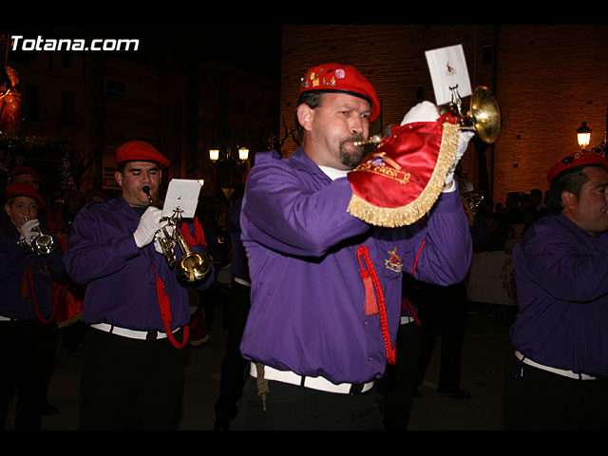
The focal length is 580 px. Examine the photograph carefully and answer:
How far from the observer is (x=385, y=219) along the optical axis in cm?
172

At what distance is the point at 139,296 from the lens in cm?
384

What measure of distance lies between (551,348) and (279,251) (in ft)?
6.32

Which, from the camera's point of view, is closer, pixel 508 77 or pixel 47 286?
pixel 47 286

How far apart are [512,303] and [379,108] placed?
9.16 metres

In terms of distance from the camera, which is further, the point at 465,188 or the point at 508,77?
the point at 508,77

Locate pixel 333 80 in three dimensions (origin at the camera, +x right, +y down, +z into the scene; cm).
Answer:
(12, -59, 230)

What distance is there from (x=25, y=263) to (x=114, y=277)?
1509 mm

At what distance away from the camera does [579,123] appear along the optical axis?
20.2 metres

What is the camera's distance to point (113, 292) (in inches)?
151

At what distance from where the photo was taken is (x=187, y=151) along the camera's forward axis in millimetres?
42469

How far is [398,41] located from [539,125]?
20.9 feet

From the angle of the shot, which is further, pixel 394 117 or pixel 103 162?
pixel 103 162

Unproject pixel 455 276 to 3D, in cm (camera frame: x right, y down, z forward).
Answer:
(63, 20, 242)

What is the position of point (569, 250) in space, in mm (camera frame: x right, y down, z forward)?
(1462, 123, 3199)

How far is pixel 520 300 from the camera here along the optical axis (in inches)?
136

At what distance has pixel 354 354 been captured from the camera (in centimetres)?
217

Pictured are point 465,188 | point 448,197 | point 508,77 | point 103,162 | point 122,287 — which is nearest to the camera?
point 448,197

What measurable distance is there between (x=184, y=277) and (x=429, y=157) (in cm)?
252

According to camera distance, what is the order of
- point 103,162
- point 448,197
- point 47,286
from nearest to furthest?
point 448,197
point 47,286
point 103,162

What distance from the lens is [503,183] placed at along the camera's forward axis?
841 inches

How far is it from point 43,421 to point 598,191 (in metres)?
5.22

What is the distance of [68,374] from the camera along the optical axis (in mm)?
7273
